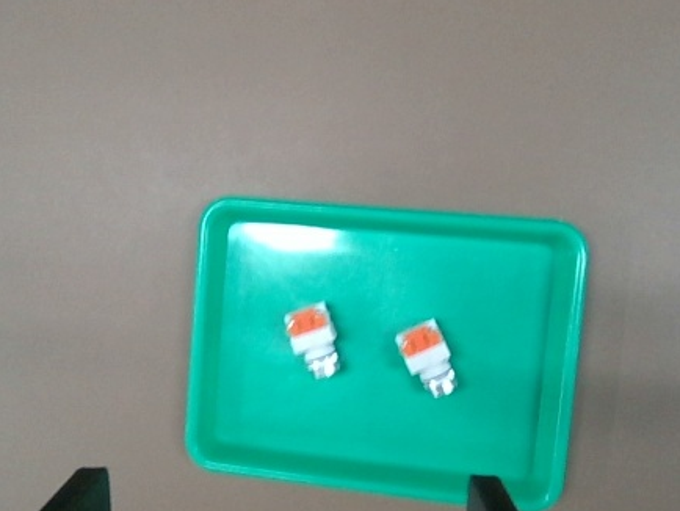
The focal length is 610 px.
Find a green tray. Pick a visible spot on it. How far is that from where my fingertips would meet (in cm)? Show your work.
Where the fingertips would meet: pixel (289, 510), depth ≈ 16.4 cm
Green tray: pixel (499, 281), depth ≈ 54.0 cm
Forward = object depth - fingertip depth = 54.0 - 16.4 = 37.6 cm
Right of the fingertips ≈ 16.2 cm
Down from the fingertips ≈ -6.2 cm
Distance = sqrt(forward^2 + right^2 + down^2) = sqrt(37.6^2 + 16.2^2 + (-6.2)^2) = 41.4 cm
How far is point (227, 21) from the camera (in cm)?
55.9
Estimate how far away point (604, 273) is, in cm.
52.9
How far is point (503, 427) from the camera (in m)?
0.546
